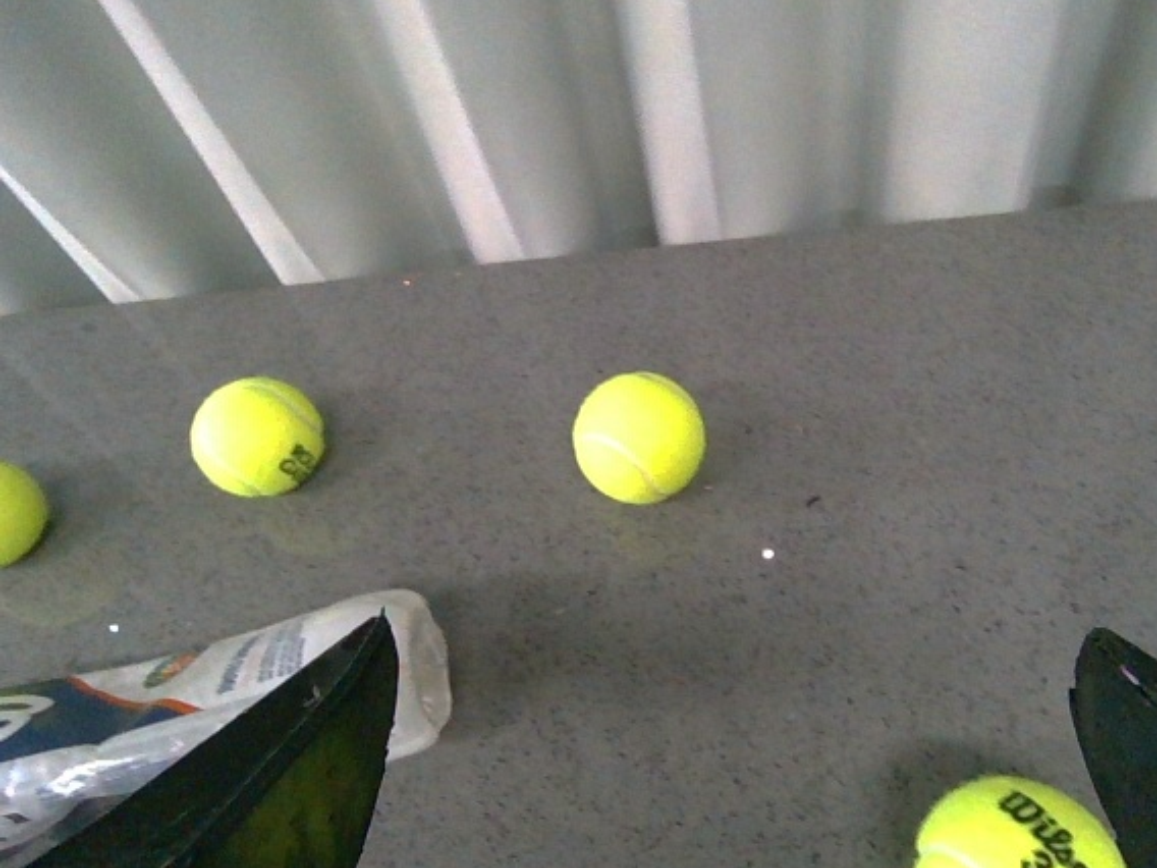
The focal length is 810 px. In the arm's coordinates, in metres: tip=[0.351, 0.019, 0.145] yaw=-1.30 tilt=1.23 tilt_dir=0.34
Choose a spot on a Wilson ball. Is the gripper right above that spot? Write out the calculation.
Wilson ball: at (1019, 866)
Going straight down, the gripper lands: below the picture
Error right in the picture ≈ 0.074 m
Error up in the picture ≈ 0.021 m
Picture right, in the arm's axes = (cos(yaw), sin(yaw)) = (cos(-1.30), sin(-1.30)) = (0.267, -0.964)
Picture up, in the arm's axes = (-sin(yaw), cos(yaw)) = (0.964, 0.267)
Move = error right × picture right + error up × picture up = 0.074 × (0.267, -0.964) + 0.021 × (0.964, 0.267) = (0.040, -0.066) m
New position = tip + move = (0.351, 0.019) + (0.040, -0.066) = (0.391, -0.047) m
Distance to move = √(0.040² + (-0.066)²) = 0.077 m
Lined up (within 0.02 m)? 0.077 ≥ 0.02, so no
